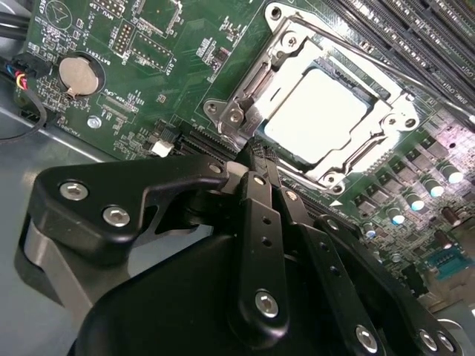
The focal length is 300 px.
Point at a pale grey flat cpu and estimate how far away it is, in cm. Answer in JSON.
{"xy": [315, 114], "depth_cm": 15.2}
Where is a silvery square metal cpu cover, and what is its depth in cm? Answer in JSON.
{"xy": [278, 70], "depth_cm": 14.3}
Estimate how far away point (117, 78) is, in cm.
15.5
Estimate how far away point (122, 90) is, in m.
0.158
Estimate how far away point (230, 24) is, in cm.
13.8
